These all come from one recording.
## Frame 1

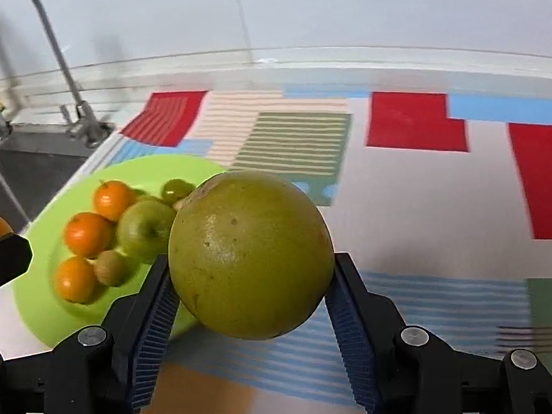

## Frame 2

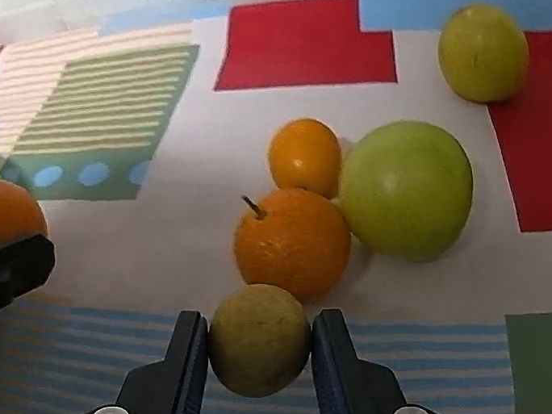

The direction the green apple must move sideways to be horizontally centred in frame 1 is right.
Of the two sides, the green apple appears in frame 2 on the right.
